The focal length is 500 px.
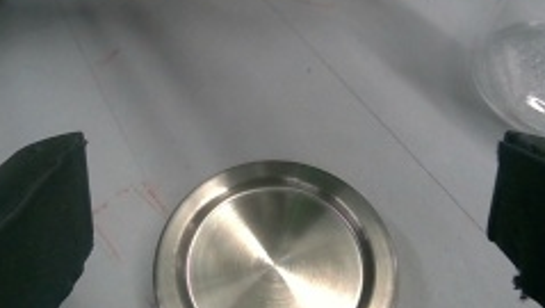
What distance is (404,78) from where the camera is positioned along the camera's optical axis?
0.216 metres

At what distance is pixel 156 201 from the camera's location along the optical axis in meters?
0.180

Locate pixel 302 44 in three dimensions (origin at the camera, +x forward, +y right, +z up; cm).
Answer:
(22.7, 1.3, 5.0)

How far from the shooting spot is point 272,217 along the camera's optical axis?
0.518ft

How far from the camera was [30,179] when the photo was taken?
0.246 feet

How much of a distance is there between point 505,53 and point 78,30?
0.633 feet

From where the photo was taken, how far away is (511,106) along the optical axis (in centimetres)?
20.5

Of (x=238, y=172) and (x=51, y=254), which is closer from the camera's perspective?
(x=51, y=254)

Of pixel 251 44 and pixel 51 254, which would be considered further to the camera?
pixel 251 44

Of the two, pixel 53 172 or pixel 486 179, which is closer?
pixel 53 172

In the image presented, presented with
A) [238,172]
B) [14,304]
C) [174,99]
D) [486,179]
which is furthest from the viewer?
[174,99]

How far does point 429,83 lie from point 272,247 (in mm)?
108

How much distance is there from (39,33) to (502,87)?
0.694ft

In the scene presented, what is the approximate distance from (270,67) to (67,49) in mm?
96

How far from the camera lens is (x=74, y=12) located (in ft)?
0.785

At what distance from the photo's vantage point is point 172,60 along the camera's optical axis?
22.1cm

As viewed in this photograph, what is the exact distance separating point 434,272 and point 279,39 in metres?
0.121

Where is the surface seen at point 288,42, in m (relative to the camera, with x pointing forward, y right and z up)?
(0.228, 0.007, 0.052)

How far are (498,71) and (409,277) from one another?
0.340ft

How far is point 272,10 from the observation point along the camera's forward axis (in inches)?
9.47

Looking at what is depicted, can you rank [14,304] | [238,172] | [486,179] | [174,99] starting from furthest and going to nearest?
[174,99] > [486,179] > [238,172] > [14,304]

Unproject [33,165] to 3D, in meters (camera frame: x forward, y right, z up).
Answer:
(0.080, -0.040, -0.002)

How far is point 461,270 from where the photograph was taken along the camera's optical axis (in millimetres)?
167
